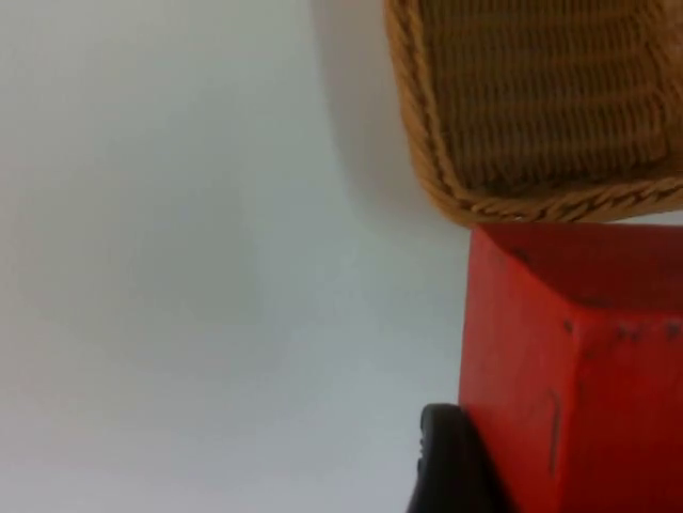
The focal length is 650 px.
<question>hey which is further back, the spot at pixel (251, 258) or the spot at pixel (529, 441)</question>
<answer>the spot at pixel (251, 258)</answer>
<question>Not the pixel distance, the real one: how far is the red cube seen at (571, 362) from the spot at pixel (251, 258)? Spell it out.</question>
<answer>twenty-six centimetres</answer>
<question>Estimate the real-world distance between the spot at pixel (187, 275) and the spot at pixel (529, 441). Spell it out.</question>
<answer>twenty-five centimetres</answer>
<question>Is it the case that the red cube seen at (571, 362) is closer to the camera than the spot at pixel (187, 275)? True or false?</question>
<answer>true</answer>
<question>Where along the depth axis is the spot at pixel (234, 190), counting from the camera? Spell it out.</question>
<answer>thirty-three centimetres</answer>
